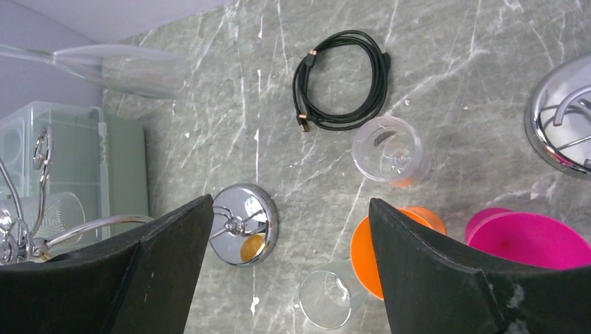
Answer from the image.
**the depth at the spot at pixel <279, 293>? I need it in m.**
Looks like 0.504 meters.

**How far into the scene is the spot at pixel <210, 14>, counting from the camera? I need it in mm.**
Approximately 634 millimeters.

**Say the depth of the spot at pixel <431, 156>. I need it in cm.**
41.6 centimeters from the camera.

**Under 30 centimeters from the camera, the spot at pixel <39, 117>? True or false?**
False

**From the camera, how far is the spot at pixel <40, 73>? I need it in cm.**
I'd say 69.7 centimeters.

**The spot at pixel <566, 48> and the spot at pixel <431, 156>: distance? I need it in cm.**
Just about 19.7 centimeters.

